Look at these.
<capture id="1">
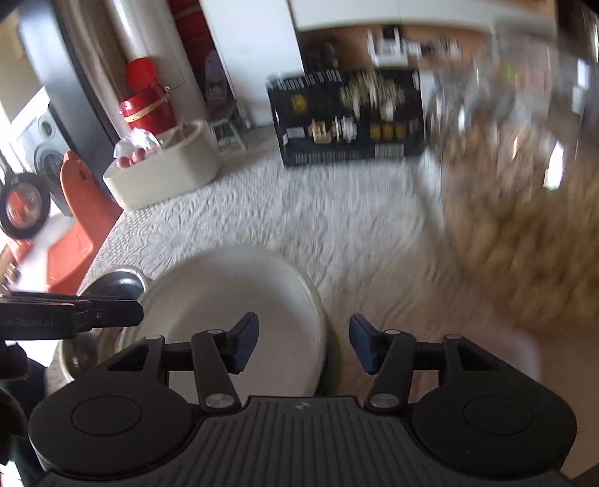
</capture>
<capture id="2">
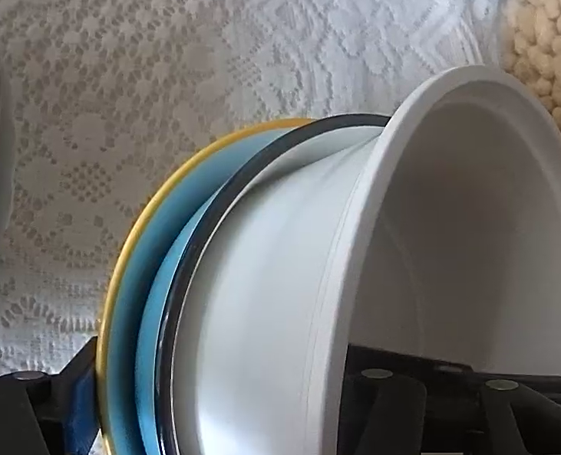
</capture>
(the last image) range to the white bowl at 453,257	18.4 centimeters
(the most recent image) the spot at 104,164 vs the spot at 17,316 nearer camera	The spot at 17,316
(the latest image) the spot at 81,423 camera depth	10.0 centimeters
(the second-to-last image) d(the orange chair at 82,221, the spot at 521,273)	89.6 centimeters
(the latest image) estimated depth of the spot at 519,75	35.6 centimeters
